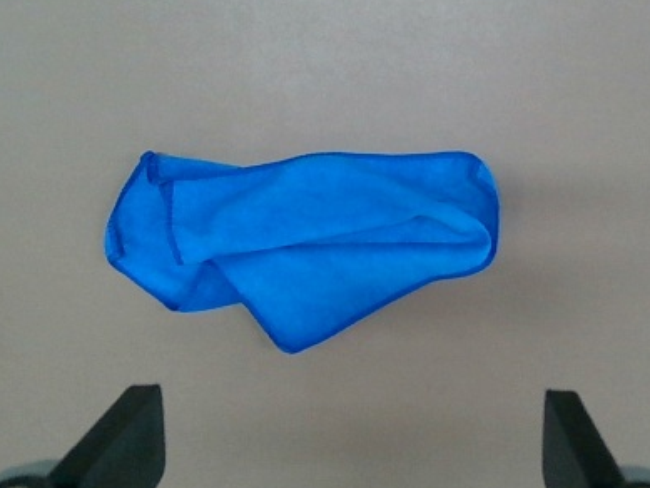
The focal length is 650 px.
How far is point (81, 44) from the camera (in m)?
0.53
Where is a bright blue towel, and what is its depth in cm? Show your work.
Location: (314, 239)
Edge pixels: (106, 252), (493, 252)
Apparent size = 493 - 106 = 387 px
True size ≈ 32.8 cm
Distance from the camera = focal length * true size / apparent size = 650 * 32.8 / 387 = 55.1 cm
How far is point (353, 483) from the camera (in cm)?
57.8
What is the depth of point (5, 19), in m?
0.53
